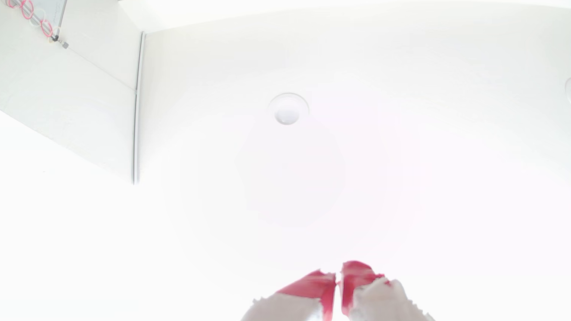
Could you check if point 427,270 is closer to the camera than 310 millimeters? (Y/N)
N
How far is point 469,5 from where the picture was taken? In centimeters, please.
87.8 centimeters
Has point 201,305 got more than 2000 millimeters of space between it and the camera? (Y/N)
N
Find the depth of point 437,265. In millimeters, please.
763 millimeters
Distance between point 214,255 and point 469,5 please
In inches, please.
29.2 inches
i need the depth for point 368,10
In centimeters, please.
91.6 centimeters
